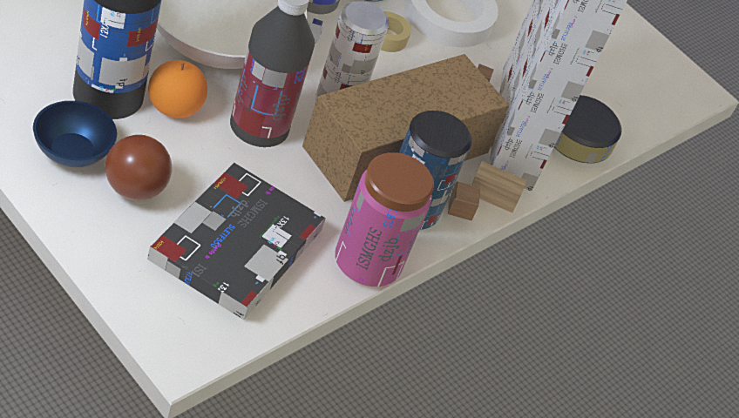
Does the ball near 138,167 surpass 0.4 feet in width?
No.
Could you estimate how far the USB stick near 316,29 is from the camera? Roughly is fine.
5 feet.
Order the bowl near 212,28 and the ball near 138,167 by distance to the camera: which is closest?
The ball.
